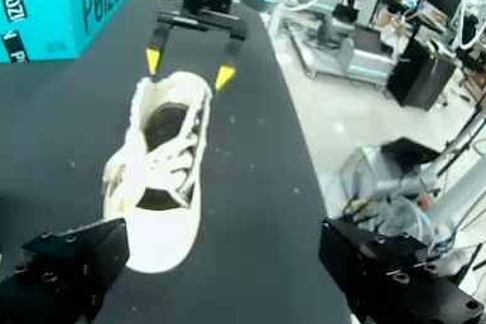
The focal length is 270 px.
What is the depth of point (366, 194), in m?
0.938
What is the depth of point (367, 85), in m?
2.130
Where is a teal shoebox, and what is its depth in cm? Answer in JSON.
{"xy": [48, 10], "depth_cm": 37.2}
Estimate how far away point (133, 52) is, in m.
0.495
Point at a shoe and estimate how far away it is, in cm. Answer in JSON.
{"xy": [153, 192], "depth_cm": 22.8}
